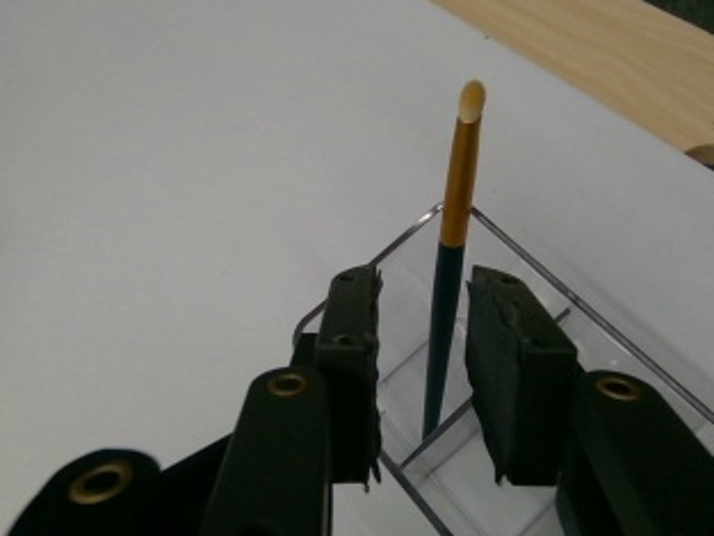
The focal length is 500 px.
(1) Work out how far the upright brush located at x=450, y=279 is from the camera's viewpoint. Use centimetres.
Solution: roughly 13.2 cm
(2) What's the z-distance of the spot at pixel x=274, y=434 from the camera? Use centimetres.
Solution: roughly 6.2 cm
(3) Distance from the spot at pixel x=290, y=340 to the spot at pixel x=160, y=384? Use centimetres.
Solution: roughly 6.7 cm
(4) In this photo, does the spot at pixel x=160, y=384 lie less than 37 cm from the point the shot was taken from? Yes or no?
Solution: yes
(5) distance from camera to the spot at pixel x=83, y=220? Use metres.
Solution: roughly 0.294 m
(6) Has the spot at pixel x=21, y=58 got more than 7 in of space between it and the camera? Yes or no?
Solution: yes
